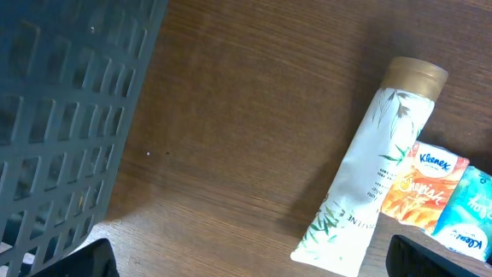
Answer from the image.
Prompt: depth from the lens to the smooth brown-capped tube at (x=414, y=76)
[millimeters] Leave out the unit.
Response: 230

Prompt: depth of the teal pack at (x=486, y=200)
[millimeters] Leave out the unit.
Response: 244

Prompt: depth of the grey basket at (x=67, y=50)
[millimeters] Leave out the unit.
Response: 164

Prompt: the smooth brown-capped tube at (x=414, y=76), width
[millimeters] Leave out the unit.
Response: 27

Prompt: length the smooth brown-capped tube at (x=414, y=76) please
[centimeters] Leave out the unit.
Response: 4.8

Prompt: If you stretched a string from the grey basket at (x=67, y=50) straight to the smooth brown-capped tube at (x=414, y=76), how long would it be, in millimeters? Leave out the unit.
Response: 255

